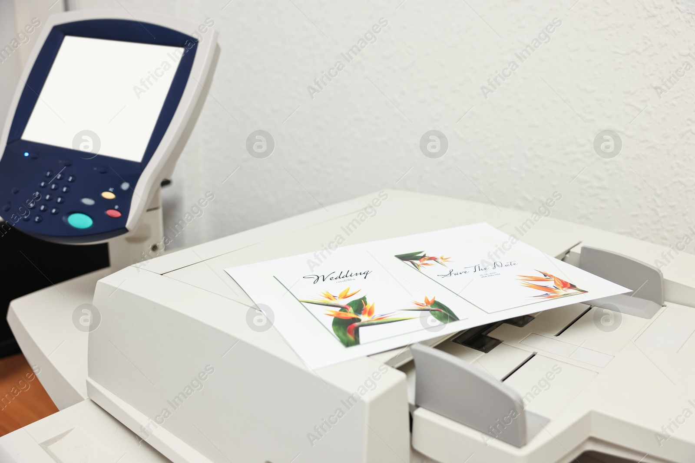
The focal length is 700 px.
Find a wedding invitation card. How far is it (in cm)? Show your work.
Pixel: (408, 290)
Opposite edges: (259, 304), (628, 290)
Size in the image = sqrt((628 - 259)^2 + (304 - 290)^2) = 369 px
Physical size ≈ 27.0 cm
Depth = focal length * physical size / size in the image = 700 * 27.0 / 369 = 51.2 cm
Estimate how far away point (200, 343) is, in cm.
46.6
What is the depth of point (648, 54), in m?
0.735
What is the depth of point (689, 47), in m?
0.715
